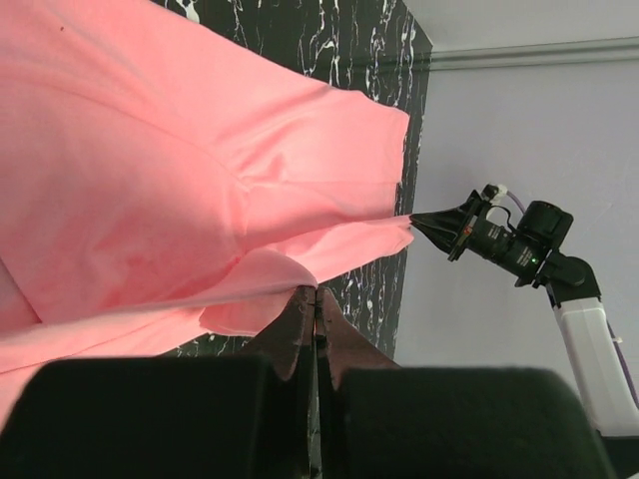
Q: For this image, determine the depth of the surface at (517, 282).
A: 61.5 cm
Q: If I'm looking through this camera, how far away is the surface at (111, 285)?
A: 23.8 cm
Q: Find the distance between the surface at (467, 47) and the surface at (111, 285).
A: 74.6 cm
